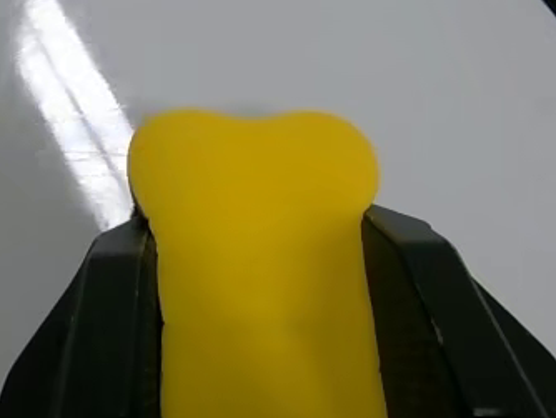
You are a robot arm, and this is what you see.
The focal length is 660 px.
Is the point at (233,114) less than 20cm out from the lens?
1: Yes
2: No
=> 1
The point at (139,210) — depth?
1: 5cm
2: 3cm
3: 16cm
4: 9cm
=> 4
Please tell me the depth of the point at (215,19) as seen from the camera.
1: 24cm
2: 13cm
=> 2
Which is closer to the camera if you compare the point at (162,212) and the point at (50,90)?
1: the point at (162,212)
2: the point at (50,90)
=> 1
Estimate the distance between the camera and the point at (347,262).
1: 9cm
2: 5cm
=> 1
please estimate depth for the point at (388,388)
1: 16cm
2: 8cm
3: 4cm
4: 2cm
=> 2
